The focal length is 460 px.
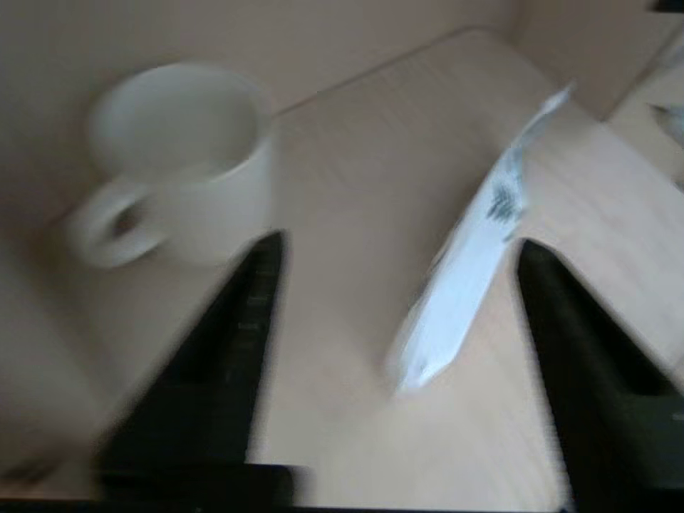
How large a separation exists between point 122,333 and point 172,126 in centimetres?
12.9

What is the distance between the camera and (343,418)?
284 millimetres

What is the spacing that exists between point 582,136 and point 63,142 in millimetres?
415

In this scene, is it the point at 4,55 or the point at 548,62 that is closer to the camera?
the point at 4,55

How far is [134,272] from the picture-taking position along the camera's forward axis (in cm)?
30.3

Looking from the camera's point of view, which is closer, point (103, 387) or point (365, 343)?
point (103, 387)

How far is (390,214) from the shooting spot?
358 mm

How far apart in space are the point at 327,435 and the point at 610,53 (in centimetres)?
39.4

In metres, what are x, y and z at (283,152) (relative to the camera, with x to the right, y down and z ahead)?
(-0.046, -0.082, 0.374)

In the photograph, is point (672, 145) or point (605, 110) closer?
point (605, 110)

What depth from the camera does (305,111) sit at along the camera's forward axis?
0.40m

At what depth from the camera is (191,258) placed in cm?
30.9

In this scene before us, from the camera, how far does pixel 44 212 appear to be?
1.014 feet

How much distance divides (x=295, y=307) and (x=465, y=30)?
34.3 cm

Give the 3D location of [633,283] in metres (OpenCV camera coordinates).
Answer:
(0.229, 0.022, 0.351)

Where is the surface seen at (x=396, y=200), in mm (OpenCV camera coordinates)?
(43, -44, 365)

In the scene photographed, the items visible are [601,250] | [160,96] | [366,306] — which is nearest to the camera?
[160,96]

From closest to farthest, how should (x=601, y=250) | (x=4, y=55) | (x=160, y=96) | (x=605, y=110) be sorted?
(x=4, y=55), (x=160, y=96), (x=601, y=250), (x=605, y=110)

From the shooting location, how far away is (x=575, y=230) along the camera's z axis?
369 millimetres

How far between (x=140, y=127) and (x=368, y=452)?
9.18 inches

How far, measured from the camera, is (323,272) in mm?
329

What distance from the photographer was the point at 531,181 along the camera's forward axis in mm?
388

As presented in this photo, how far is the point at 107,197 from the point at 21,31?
9.1 centimetres
